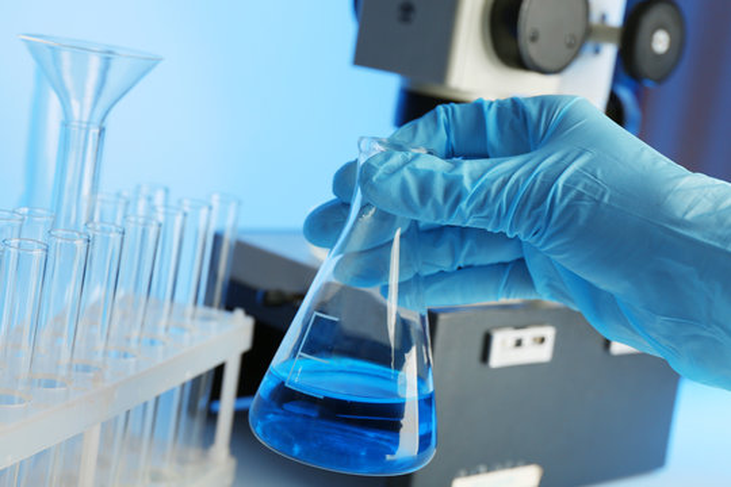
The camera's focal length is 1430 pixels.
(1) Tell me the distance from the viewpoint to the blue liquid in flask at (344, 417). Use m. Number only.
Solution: 0.58
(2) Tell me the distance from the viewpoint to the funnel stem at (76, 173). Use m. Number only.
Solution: 0.67
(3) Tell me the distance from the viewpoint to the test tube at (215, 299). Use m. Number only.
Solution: 0.81
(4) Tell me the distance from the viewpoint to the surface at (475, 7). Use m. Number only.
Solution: 0.83
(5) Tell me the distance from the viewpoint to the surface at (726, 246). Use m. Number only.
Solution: 0.64
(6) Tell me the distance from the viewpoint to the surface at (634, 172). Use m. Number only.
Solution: 0.65
